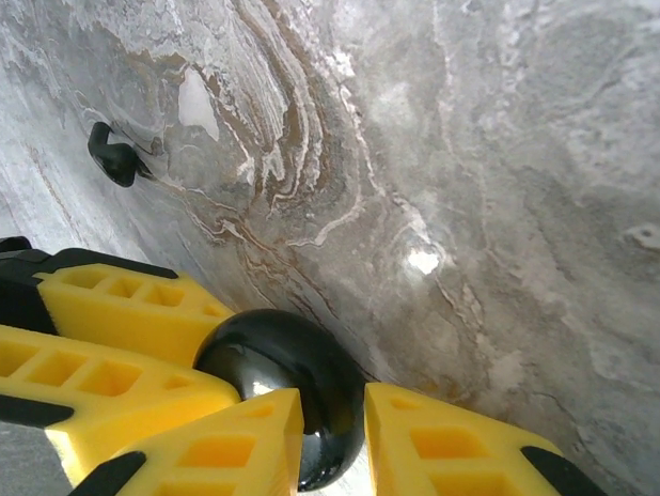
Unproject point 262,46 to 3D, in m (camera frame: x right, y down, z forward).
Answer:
(-0.015, -0.045, 0.093)

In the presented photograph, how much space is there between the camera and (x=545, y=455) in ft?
0.199

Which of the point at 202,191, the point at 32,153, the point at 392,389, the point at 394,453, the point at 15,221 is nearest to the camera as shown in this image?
the point at 394,453

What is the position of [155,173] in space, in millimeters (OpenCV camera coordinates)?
(-64, -27, 152)

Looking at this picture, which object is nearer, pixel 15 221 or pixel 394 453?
pixel 394 453

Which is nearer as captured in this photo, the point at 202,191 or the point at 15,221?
the point at 202,191

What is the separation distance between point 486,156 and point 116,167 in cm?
13.4

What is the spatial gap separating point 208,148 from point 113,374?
0.066m

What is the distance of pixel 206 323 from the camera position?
4.84 inches

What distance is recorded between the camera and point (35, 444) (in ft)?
0.283

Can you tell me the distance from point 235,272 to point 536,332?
9.1cm

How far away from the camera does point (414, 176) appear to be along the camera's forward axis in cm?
7.7

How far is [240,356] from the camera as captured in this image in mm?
100

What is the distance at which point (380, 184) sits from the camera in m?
0.083

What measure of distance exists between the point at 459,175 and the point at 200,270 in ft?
0.355

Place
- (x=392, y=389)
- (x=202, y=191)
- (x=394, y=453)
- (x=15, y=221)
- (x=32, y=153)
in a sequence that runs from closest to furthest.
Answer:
(x=394, y=453)
(x=392, y=389)
(x=202, y=191)
(x=32, y=153)
(x=15, y=221)

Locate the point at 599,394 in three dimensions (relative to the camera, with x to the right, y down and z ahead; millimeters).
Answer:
(43, 23, 66)

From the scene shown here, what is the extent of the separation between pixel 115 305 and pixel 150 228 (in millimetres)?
56

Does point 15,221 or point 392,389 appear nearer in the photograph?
point 392,389

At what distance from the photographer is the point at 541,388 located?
7.2cm

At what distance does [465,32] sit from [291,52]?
1.55 inches

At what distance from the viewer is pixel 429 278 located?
81 mm

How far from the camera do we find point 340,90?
0.082 metres
